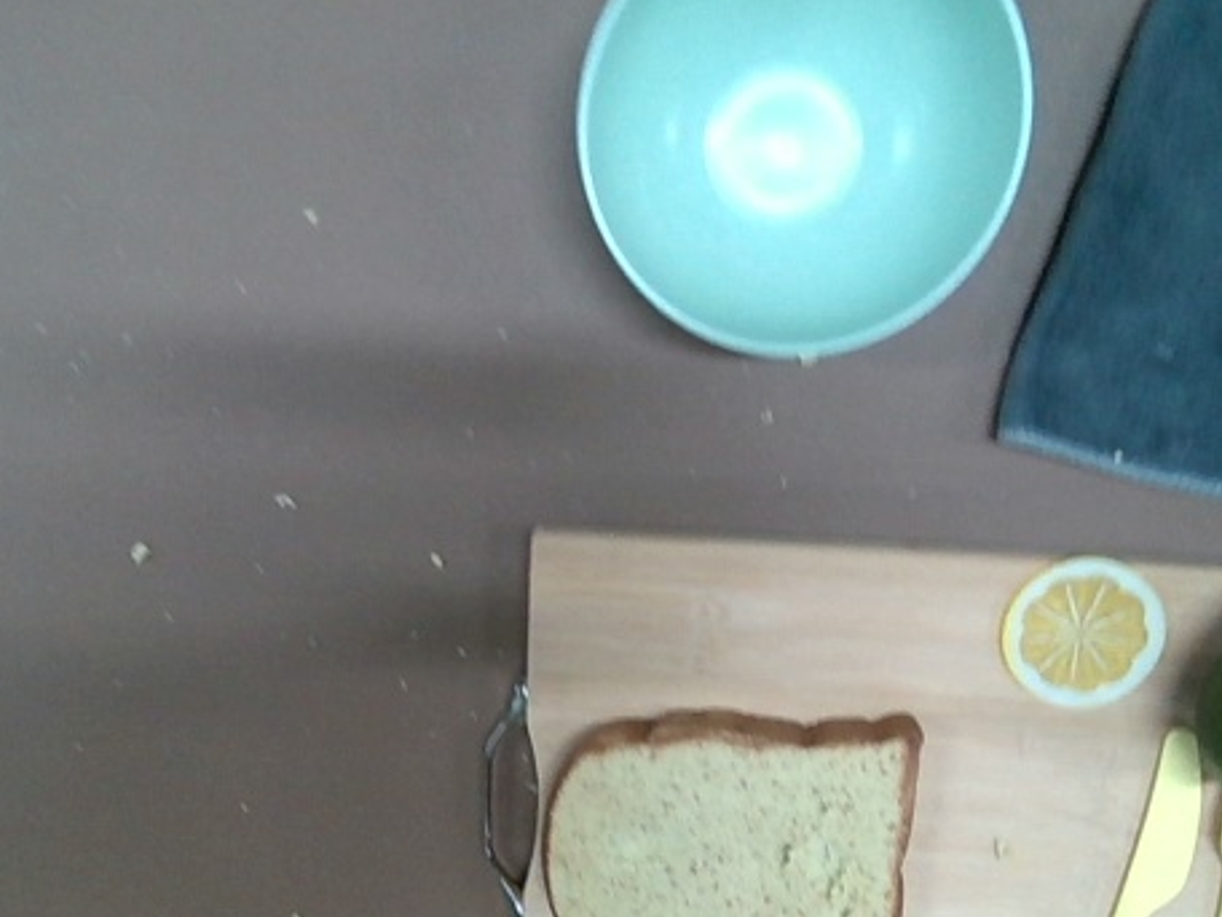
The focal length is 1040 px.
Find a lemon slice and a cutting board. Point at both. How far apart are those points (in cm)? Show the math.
Lemon slice: at (1083, 628), depth ≈ 38.2 cm
Cutting board: at (644, 623), depth ≈ 40.1 cm
Difference in the image plane ≈ 16.2 cm
Depth difference = 40.1 - 38.2 = 1.9 cm
Straight-line distance = sqrt(difference in the image plane^2 + depth difference^2) = sqrt(16.2^2 + 1.9^2) = 16.3 cm
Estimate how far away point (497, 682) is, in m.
0.425
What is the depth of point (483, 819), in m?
0.444
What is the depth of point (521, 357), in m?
0.385
